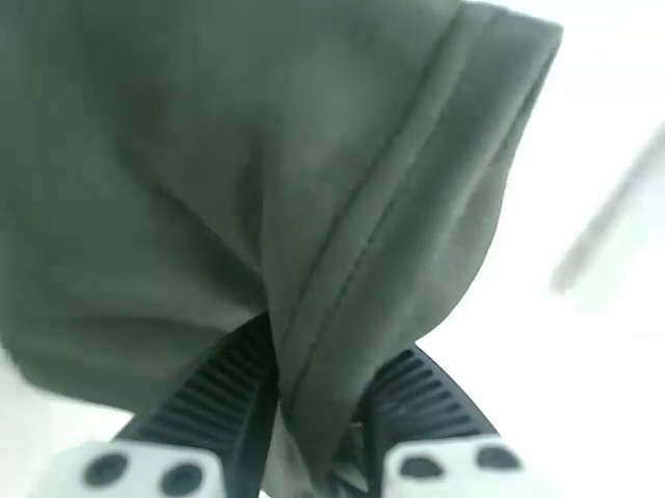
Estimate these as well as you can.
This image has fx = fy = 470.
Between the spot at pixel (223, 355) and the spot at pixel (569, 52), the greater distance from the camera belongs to the spot at pixel (569, 52).
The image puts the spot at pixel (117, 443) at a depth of 8cm.
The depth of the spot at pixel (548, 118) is 16cm.
